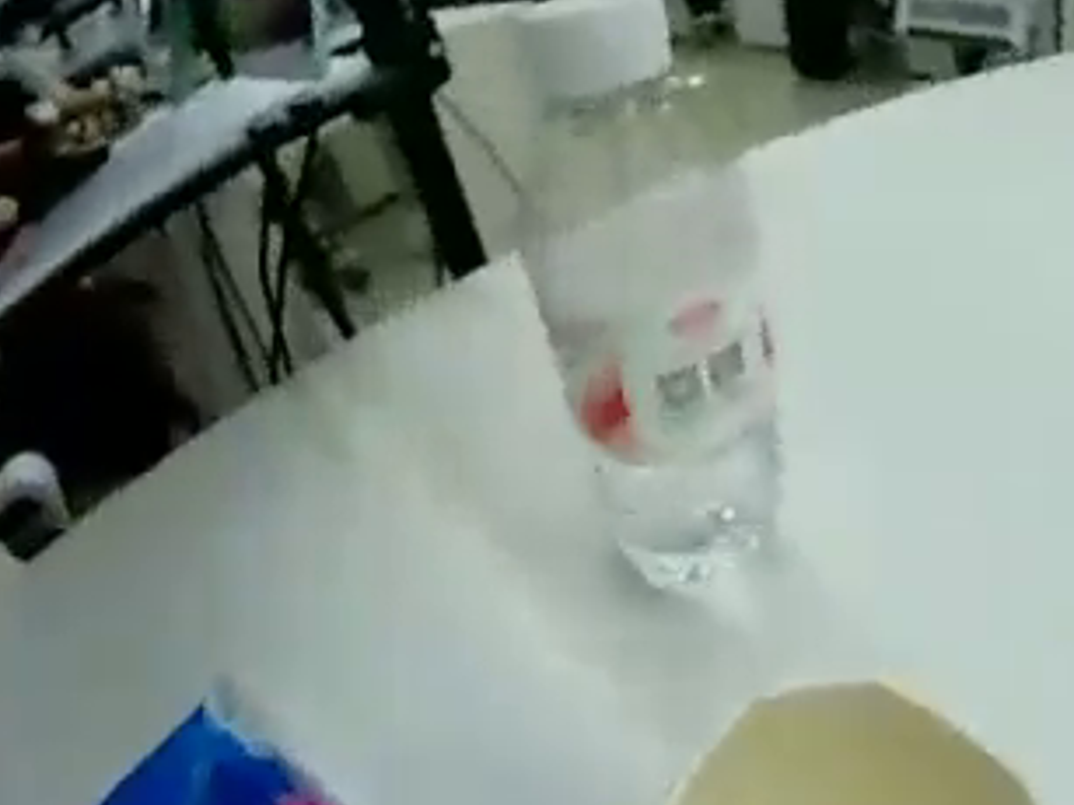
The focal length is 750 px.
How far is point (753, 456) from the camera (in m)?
0.204
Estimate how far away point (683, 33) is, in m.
3.720
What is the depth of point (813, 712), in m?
0.105
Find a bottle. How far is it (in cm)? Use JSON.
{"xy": [638, 225], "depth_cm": 15.2}
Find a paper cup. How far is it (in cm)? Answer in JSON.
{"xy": [848, 789], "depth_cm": 10.6}
